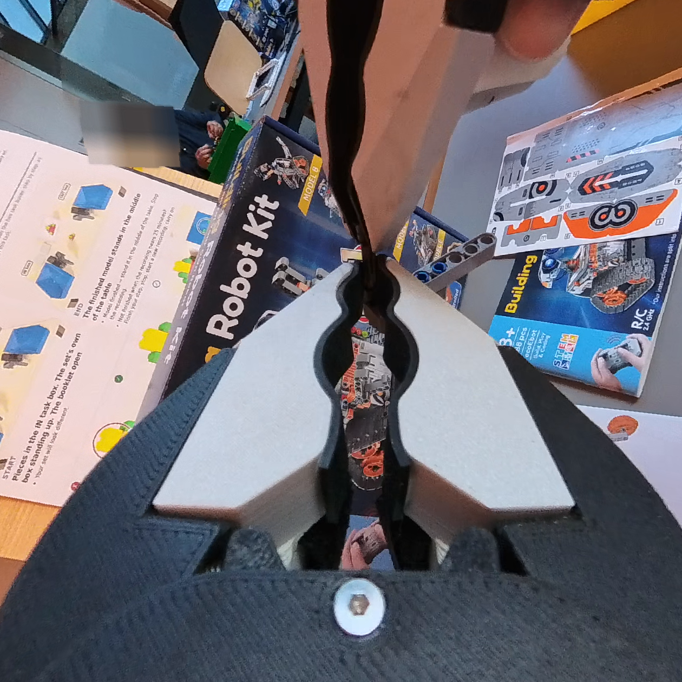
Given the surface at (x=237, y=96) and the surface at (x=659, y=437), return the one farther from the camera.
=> I'd go with the surface at (x=237, y=96).
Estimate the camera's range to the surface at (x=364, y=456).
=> Roughly 35.2 cm from the viewpoint.
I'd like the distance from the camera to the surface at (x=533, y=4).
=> Roughly 8.2 cm.
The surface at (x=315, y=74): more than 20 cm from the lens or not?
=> No
